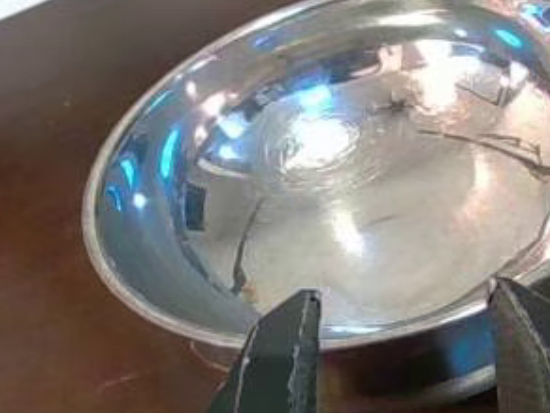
What's the camera depth reading for the steel bowl at 379,193? -> About 27.8 centimeters
How far does point 364,198 lie from the point of view of this shot? -> About 27.9 centimeters
Point 364,198 and the steel bowl at 379,193: distance? -> About 0.6 centimeters
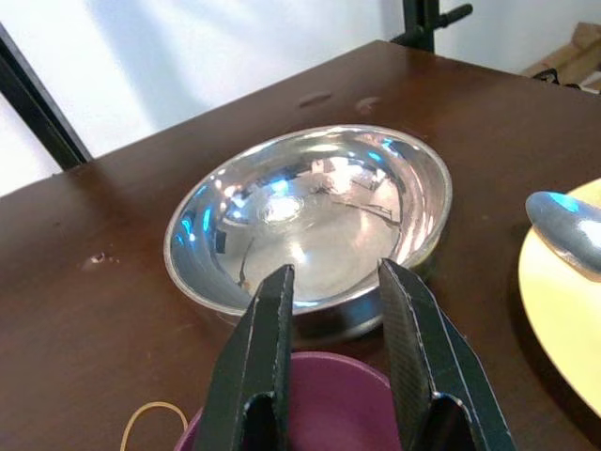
What's the camera depth reading for point 266,206? -> About 29.8 centimeters
How far does point 180,263 lie from the point of view of this shot? -> About 23.5 centimeters
Point 339,301 and point 183,350: distance? -> About 14.1 centimeters
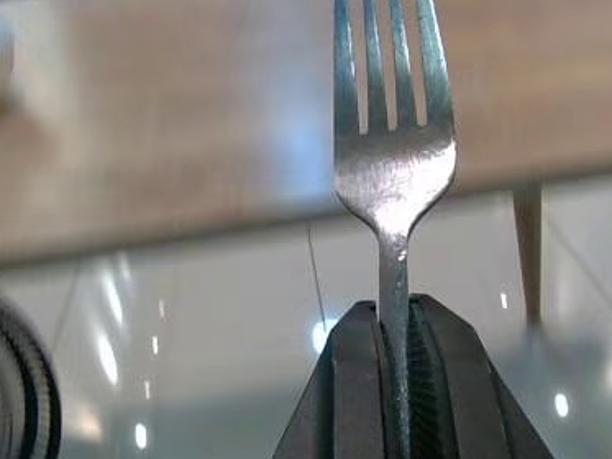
What's the camera depth reading for the silver fork at 399,133? -> About 12.3 centimeters
How far does point 28,122 lie from the point of view of this shot? -> About 46.5 centimeters
The silver fork at 399,133 and point 125,194: distance? -> About 27.1 centimeters
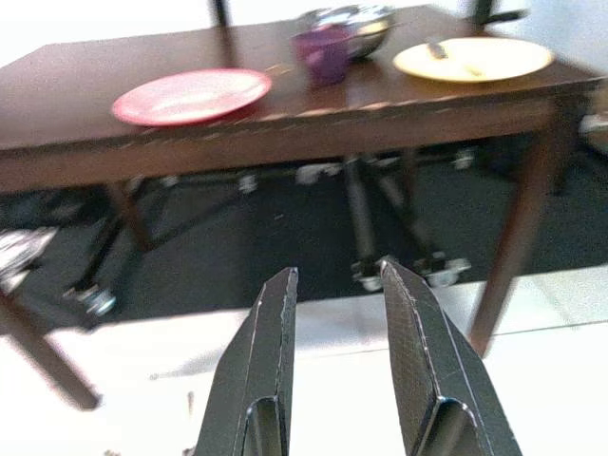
What's the camera depth reading for point 218,421? -> About 6.4 centimeters
How far does the shiny metal bowl at 351,24 lie from the point of view of this shot? -> About 63.2 centimeters
The shiny metal bowl at 351,24 and point 312,112: distance? -> About 24.0 centimeters
